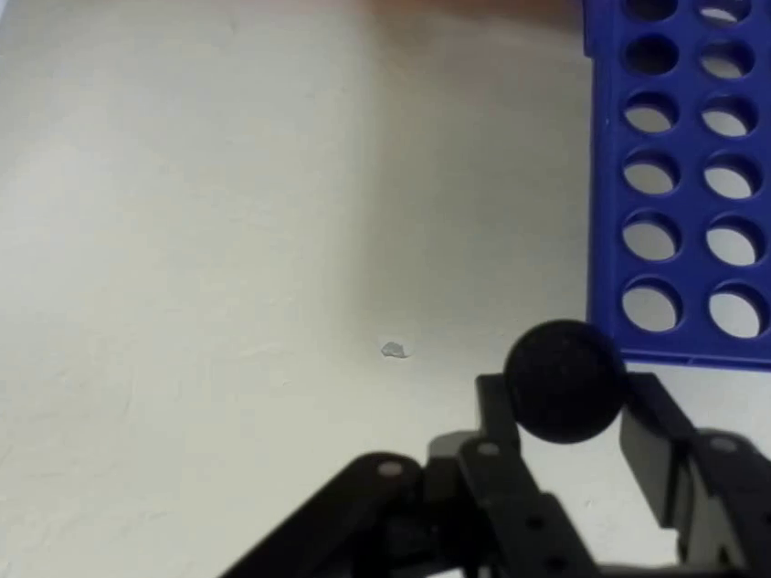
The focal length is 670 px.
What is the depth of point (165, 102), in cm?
37.6
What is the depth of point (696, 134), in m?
0.295
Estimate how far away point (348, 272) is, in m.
0.358
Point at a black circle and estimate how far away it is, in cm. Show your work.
Location: (564, 375)
Edge pixels: (533, 327), (593, 436)
Span in the image = √((593 − 533)² + (436 − 327)²) = 124 px
Real span ≈ 3.1 cm
Distance = focal length × real span ÷ span in the image = 670 × 3.1 ÷ 124 = 16.8 cm
